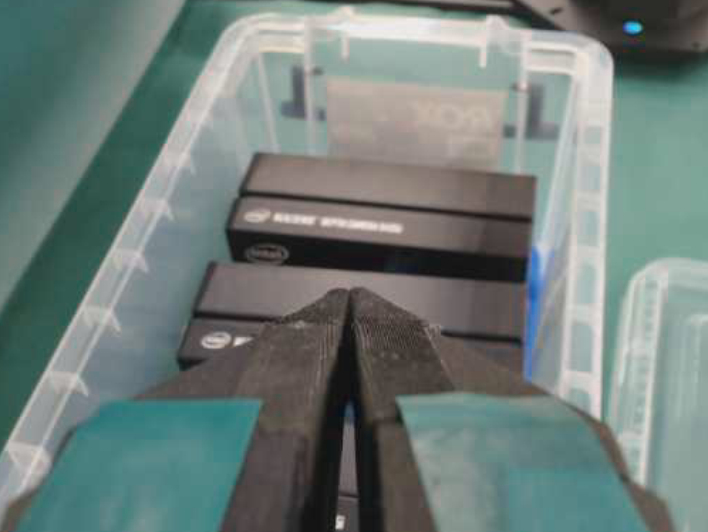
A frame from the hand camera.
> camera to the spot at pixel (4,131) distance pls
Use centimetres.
53.2 centimetres or so.
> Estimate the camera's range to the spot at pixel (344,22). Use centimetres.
Depth: 45.3 centimetres.
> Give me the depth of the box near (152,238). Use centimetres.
Maybe 36.6 centimetres.
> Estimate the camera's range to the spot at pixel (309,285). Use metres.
It's about 0.397 metres away.
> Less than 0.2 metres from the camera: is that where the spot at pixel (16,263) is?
No
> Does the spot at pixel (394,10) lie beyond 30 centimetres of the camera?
Yes
